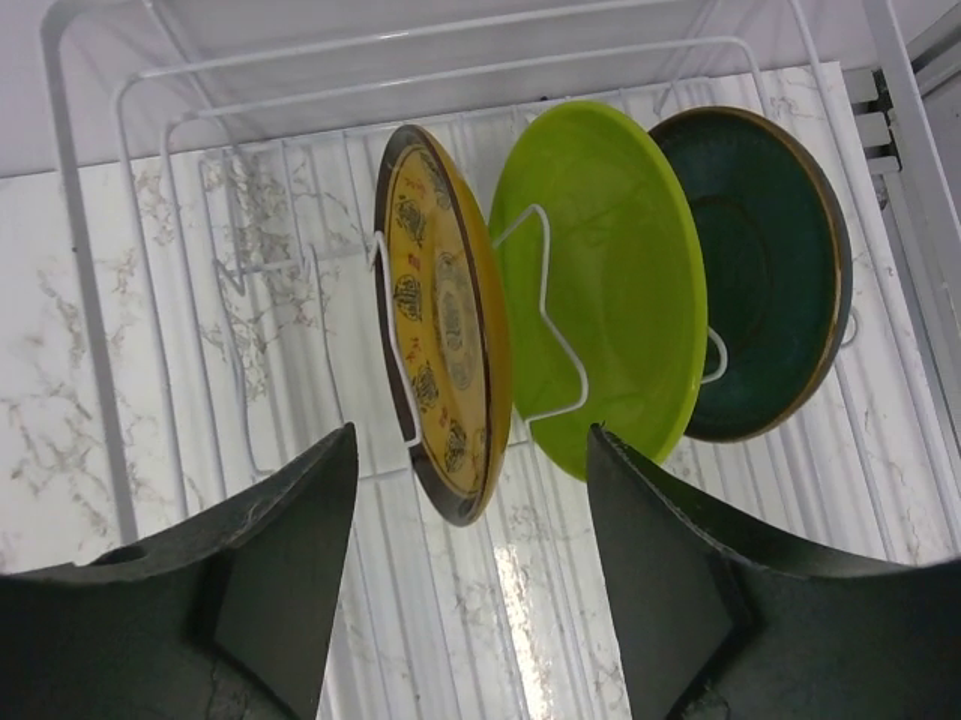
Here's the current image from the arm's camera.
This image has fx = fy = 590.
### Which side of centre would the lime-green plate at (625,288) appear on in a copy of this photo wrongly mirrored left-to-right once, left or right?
left

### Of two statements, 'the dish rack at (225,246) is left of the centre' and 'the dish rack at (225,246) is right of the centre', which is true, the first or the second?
the first

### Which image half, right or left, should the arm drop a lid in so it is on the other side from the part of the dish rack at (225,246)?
right

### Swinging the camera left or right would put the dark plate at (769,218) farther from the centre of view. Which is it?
left

